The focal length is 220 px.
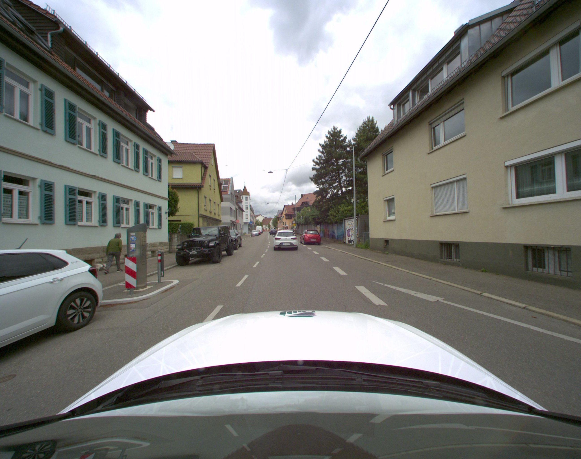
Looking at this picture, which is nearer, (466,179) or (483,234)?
(483,234)

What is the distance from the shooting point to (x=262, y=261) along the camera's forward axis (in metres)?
10.3

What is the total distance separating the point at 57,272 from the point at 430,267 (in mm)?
10406

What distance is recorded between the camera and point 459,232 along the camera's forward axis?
8.46 meters

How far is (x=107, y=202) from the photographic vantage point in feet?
31.4

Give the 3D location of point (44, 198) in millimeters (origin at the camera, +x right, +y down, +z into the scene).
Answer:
(-8031, -928, 6977)

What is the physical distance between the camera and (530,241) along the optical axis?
6209mm

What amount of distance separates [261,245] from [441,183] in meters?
15.3

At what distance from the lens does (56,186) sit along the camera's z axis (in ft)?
24.4

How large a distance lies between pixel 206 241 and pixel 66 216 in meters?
4.89

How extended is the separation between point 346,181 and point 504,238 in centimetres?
1617

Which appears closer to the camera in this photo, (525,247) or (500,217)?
(525,247)

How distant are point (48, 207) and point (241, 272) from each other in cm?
658

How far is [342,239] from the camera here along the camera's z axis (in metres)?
21.8

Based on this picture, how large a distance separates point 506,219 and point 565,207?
138cm

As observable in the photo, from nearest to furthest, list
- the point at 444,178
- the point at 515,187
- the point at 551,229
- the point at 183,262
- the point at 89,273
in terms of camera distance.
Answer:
the point at 89,273 → the point at 551,229 → the point at 515,187 → the point at 444,178 → the point at 183,262

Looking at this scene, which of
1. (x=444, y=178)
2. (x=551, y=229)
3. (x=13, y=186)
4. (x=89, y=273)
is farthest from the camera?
(x=444, y=178)

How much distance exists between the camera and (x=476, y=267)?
25.6ft

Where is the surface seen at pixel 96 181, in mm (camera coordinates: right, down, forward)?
(-8244, -1933, 9034)

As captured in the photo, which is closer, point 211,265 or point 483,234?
point 483,234

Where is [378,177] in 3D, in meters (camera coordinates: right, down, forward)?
(5.53, -3.32, 14.38)

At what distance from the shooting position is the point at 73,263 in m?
3.82

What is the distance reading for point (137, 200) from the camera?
11625 millimetres
